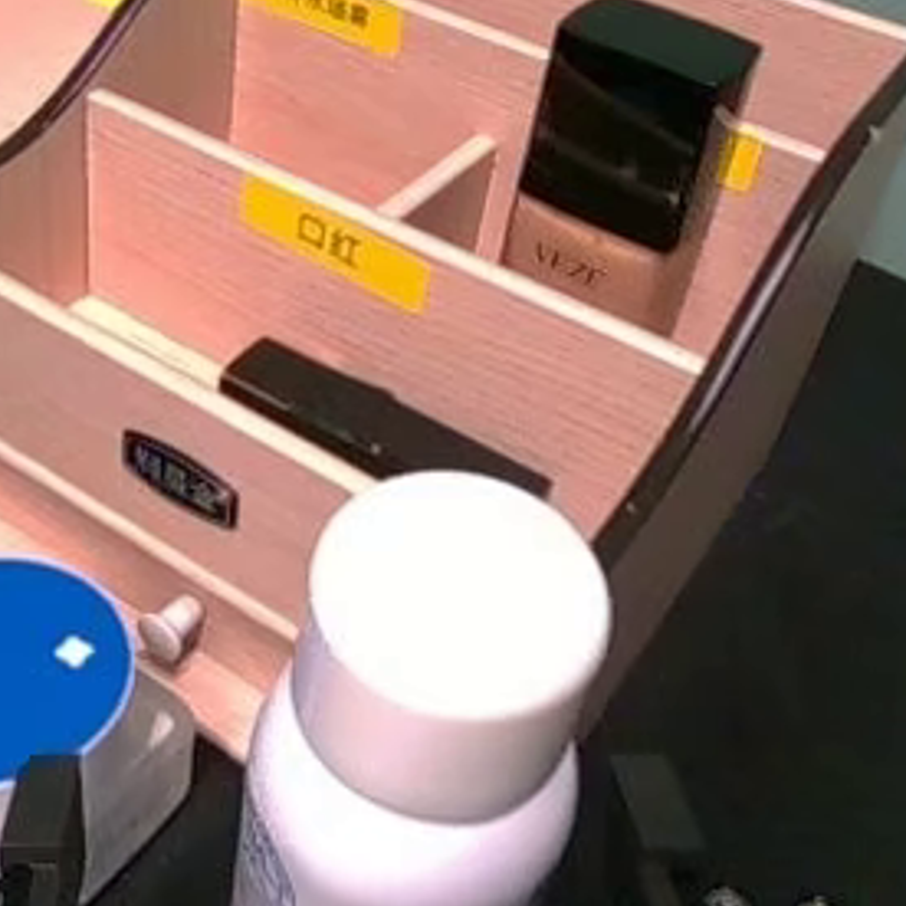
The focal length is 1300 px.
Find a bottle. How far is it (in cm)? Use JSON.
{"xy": [425, 681], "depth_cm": 13.9}
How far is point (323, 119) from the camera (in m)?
0.35
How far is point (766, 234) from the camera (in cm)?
28.4
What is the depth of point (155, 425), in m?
0.26
